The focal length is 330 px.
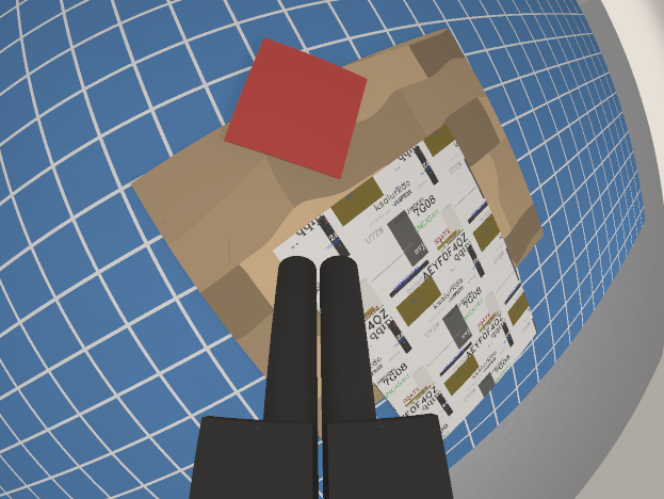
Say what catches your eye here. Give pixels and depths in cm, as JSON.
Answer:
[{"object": "tile", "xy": [297, 109], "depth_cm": 24.9}]

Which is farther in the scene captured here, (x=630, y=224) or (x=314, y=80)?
(x=630, y=224)

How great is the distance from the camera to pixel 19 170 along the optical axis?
0.175 metres

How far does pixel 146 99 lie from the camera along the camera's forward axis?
0.688ft

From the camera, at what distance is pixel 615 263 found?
478mm

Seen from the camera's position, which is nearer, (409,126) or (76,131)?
(76,131)

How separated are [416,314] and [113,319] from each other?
26.2 cm

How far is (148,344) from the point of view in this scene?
0.224 meters

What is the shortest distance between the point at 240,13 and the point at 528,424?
8.255 ft

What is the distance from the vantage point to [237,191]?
24.0 centimetres

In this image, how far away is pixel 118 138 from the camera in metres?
0.205

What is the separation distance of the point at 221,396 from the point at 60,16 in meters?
0.363

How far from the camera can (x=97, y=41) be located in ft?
0.613

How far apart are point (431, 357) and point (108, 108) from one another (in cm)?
36.7

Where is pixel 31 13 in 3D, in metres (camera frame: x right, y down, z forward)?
(-0.272, -0.211, 0.154)

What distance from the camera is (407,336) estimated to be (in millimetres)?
302

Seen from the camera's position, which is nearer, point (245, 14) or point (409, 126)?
point (245, 14)

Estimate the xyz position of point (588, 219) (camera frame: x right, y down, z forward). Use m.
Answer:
(0.414, -0.044, 0.423)
